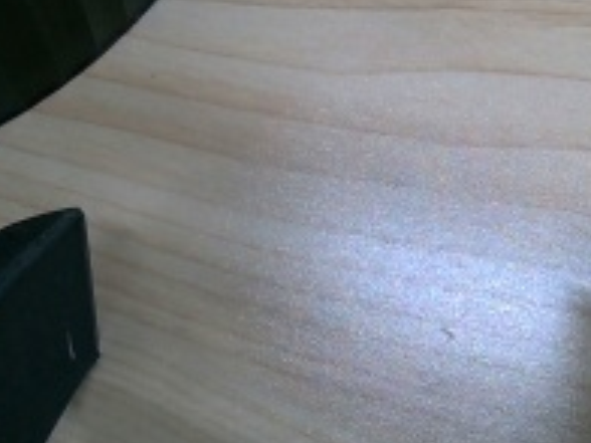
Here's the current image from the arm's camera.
Question: How far away does pixel (402, 43) sit from the point where this was shot?
Answer: 12.6 cm

Question: I need to know: is pixel (85, 387) over 4 cm from the camera?
Answer: Yes

Question: Pixel (251, 13) vs pixel (287, 299), which is nearer the lens?
Answer: Pixel (287, 299)

Question: Which sits in front relative to the camera, pixel (119, 348) or pixel (493, 10)?
Answer: Pixel (119, 348)

Question: What's the distance to pixel (396, 212) from the camera position?
Answer: 11.0 cm

Question: How far does pixel (251, 13) sit from pixel (85, 387)?
Answer: 7.7 cm

